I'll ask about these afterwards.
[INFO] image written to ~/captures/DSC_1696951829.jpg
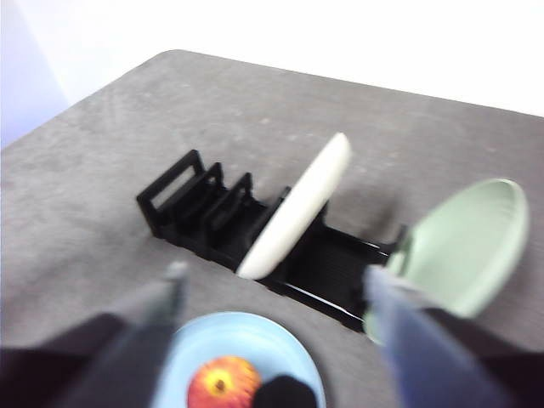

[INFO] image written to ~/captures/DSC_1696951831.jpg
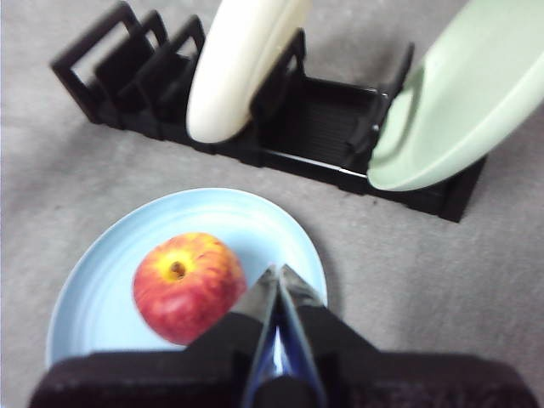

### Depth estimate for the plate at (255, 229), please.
32.1 cm.

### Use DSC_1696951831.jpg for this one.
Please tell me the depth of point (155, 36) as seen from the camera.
44.1 cm.

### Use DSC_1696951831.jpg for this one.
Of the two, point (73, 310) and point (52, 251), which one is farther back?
Point (52, 251).

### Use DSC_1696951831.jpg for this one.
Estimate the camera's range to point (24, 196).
38.9 cm.

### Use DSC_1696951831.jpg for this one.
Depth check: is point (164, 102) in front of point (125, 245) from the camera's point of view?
No.

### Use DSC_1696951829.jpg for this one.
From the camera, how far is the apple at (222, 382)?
34.0 cm.

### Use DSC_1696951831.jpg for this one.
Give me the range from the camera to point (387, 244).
30.3 cm.

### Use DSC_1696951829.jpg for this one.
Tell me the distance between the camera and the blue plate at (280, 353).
41.5 cm.

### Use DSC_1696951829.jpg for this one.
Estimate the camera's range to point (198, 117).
77.0 cm.

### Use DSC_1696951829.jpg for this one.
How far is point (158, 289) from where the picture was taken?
10.7 cm.

